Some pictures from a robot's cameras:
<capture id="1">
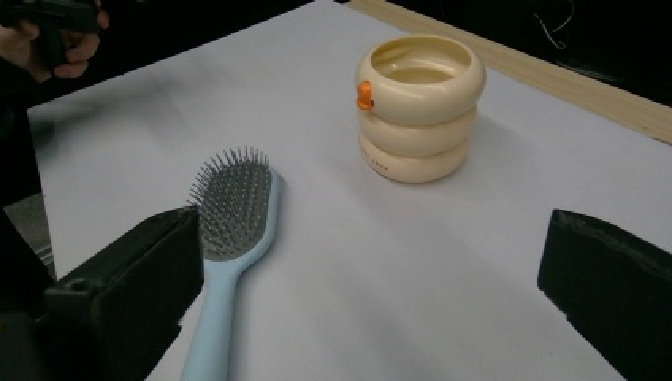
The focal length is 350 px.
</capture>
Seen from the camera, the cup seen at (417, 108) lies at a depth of 9.9 inches.
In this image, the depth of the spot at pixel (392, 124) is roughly 10.8 inches.
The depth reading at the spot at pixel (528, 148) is 13.0 inches.
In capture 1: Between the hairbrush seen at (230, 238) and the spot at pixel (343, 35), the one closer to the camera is the hairbrush seen at (230, 238).
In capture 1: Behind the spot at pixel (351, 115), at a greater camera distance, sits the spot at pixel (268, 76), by 2.8 inches.
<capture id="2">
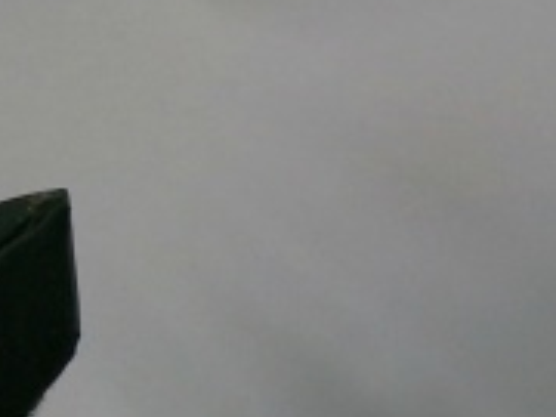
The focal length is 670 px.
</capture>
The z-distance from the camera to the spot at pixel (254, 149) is 8.3 inches.
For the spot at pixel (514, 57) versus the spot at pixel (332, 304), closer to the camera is the spot at pixel (332, 304).
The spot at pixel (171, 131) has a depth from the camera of 8.8 inches.
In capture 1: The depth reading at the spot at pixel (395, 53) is 12.1 inches.
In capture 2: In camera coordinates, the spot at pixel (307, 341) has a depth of 6.7 inches.
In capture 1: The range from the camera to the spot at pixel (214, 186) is 11.9 inches.
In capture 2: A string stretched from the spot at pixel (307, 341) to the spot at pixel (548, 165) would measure 3.3 inches.
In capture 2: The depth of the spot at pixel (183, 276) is 7.5 inches.
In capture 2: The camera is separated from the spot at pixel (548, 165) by 7.2 inches.
